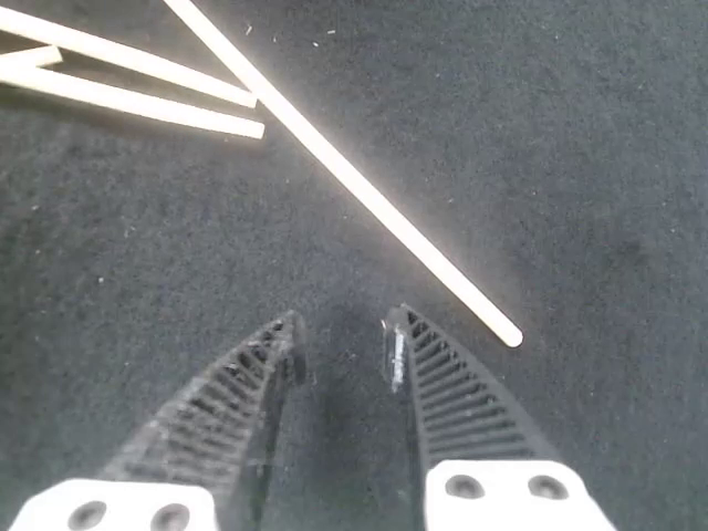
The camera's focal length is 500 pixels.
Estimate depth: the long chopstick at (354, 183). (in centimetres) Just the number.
16
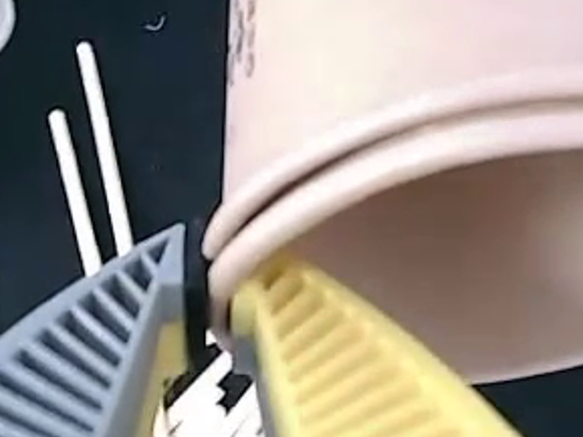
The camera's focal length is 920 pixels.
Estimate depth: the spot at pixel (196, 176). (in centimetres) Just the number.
33
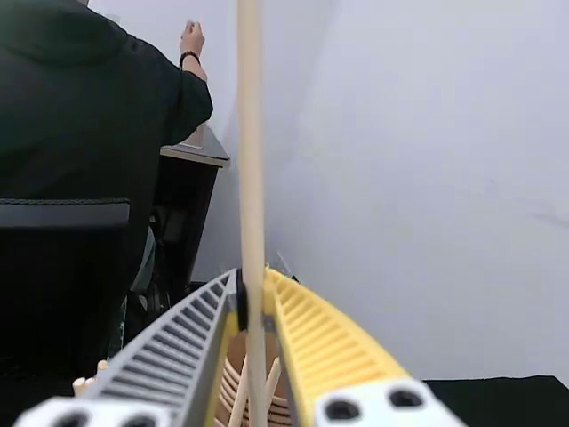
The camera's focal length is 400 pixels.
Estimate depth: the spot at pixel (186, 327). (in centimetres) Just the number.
10
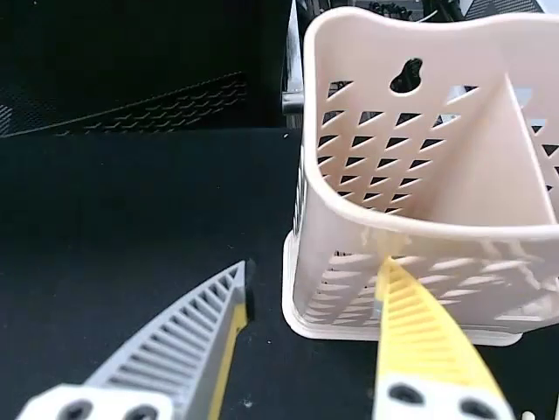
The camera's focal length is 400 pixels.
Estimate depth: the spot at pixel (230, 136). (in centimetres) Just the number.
29
